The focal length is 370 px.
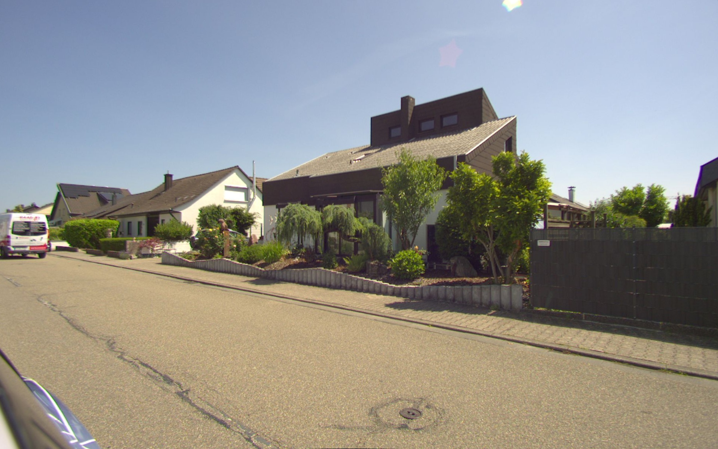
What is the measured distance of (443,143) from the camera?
1602cm

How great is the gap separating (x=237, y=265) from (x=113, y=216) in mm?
29065

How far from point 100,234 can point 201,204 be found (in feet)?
29.3

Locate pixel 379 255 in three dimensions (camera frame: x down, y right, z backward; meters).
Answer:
(0.96, 0.80, -11.32)

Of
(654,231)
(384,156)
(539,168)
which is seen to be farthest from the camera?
(384,156)

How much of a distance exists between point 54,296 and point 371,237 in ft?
28.5

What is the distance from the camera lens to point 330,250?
582 inches

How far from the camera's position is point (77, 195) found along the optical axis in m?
62.7

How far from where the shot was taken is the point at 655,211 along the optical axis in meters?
18.1

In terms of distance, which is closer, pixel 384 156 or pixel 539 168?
pixel 539 168

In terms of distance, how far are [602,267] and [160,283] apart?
37.1ft

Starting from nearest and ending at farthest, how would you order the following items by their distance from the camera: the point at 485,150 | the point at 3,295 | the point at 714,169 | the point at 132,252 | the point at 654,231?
the point at 654,231, the point at 3,295, the point at 714,169, the point at 485,150, the point at 132,252

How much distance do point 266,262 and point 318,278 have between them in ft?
12.0

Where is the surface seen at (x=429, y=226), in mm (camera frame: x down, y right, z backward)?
(123, 2541, -12414)

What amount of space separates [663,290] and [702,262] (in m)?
0.62

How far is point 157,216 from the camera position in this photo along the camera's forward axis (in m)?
30.7

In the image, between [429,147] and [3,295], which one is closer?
[3,295]

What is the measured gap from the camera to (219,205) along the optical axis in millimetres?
30234

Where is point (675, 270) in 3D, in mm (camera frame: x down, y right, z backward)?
(680, 4785, -5547)

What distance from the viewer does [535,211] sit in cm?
712

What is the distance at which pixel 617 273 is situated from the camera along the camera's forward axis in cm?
607

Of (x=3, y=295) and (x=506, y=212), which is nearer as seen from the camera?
(x=506, y=212)

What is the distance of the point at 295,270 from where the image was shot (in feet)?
36.9
